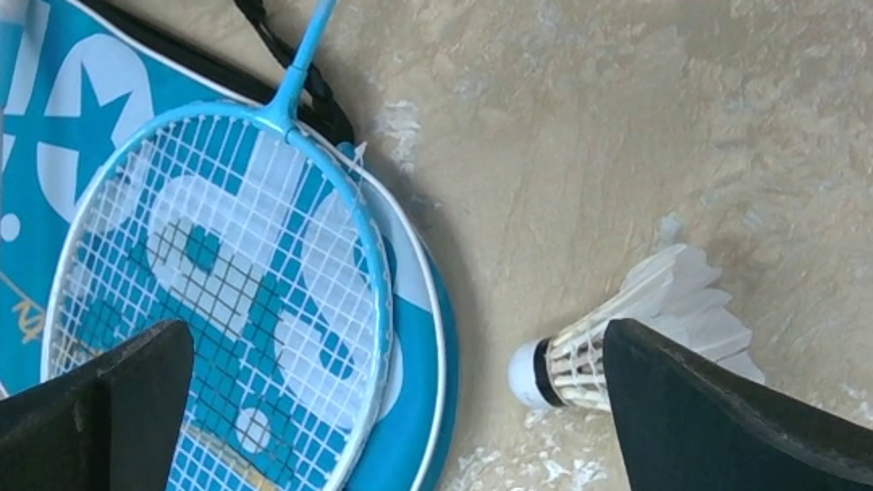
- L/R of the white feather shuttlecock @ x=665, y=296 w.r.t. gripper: Right
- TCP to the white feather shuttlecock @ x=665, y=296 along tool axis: 4.0cm
